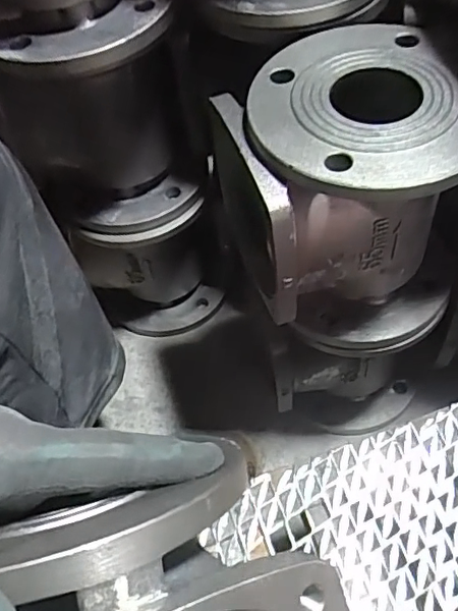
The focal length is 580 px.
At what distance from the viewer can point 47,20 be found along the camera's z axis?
451mm

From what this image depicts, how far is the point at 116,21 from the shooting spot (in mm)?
448

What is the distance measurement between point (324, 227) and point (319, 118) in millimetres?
76

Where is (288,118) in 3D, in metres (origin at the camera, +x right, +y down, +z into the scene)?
(0.040, -0.125, 0.394)

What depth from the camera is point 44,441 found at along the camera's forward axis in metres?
0.217

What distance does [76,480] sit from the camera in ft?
0.714

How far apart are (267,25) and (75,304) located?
0.864ft

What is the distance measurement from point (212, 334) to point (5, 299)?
0.425 m

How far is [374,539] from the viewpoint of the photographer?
422 mm

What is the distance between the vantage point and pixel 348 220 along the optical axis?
41.1 centimetres

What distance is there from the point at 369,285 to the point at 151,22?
265mm

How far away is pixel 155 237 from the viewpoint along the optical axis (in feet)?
2.071

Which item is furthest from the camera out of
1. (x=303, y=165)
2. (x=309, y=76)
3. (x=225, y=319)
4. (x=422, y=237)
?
(x=225, y=319)

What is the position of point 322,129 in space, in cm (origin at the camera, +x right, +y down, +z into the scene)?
(6.1, -11.3, 37.9)

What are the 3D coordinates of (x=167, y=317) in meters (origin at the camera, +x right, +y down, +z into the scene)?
(-0.082, 0.016, 0.779)

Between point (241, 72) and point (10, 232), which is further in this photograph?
point (241, 72)

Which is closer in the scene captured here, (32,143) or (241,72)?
(241,72)

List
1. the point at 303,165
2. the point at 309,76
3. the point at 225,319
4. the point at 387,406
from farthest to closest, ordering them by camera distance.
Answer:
1. the point at 225,319
2. the point at 387,406
3. the point at 309,76
4. the point at 303,165

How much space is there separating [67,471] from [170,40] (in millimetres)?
409

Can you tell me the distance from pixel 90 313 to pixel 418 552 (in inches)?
12.79

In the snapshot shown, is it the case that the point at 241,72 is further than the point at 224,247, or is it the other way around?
the point at 224,247

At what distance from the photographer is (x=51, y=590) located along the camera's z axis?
0.614 ft

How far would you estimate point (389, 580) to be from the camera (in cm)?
40.6
